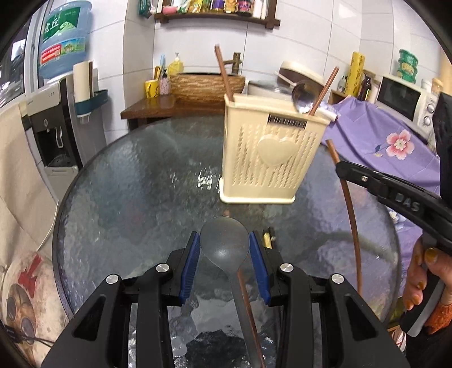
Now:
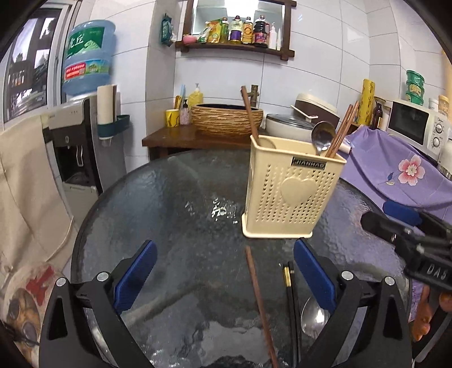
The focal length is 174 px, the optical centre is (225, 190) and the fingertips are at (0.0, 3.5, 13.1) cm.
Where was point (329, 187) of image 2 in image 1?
[311, 149]
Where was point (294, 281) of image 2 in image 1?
[276, 249]
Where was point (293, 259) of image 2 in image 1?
[274, 225]
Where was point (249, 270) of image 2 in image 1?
[227, 236]
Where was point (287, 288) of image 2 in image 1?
[268, 256]
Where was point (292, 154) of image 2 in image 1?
[268, 111]
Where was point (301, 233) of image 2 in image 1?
[282, 197]
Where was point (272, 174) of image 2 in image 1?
[247, 133]
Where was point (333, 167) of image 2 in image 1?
[315, 127]
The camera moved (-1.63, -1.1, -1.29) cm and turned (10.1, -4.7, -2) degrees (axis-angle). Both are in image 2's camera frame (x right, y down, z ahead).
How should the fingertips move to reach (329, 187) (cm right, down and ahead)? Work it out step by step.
Match in image 1: (311, 149)
Lens distortion: too large to triangulate
Depth: about 23.2 cm
Right of the camera: about 16.0 cm
Down from the camera: about -0.4 cm
From the fingertips = (right, down, depth) - fingertips = (16.0, -0.4, 23.2) - (0.0, 3.5, 13.1) = (16.0, -3.9, 10.1) cm
Is that point where the fingertips would close? no
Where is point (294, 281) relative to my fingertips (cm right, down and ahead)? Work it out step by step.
Match in image 1: (276, 249)
Lens distortion: too large to triangulate
Depth: about 20.8 cm
Right of the camera: about 9.7 cm
Down from the camera: about 12.9 cm
From the fingertips = (right, down, depth) - fingertips = (9.7, 12.9, 20.8) - (0.0, 3.5, 13.1) = (9.7, 9.4, 7.7) cm
Is that point where the fingertips would close? no
